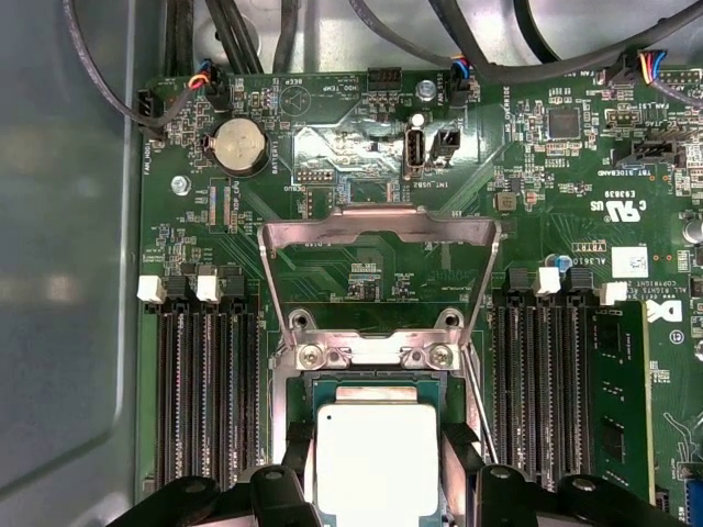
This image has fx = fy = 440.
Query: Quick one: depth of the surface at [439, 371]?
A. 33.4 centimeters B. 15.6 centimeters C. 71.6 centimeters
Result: B. 15.6 centimeters
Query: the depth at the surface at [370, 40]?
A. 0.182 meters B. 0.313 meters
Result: A. 0.182 meters
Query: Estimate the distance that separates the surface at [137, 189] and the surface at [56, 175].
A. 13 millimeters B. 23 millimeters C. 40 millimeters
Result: C. 40 millimeters
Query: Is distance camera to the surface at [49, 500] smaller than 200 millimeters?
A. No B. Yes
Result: B. Yes
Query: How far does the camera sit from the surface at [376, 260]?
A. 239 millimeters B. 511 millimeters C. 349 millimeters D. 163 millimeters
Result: D. 163 millimeters
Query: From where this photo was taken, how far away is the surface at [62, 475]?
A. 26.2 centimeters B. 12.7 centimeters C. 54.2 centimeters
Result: B. 12.7 centimeters
